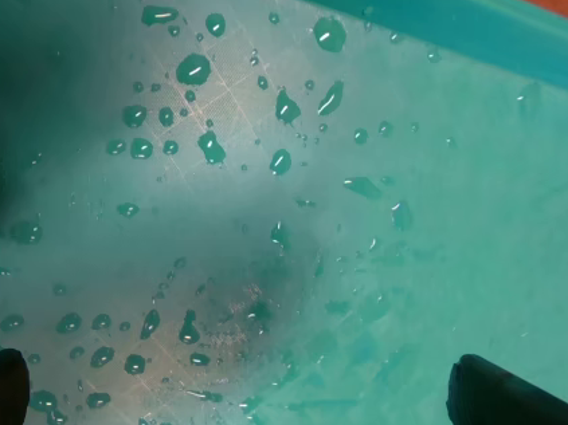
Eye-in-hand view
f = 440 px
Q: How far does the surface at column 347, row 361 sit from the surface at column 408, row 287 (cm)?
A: 3.7 cm
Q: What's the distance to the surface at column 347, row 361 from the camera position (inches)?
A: 6.8 in
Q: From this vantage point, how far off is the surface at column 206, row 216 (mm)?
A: 136 mm
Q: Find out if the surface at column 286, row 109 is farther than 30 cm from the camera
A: No
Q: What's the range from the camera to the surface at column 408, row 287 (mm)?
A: 174 mm
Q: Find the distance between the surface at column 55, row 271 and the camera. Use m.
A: 0.123 m
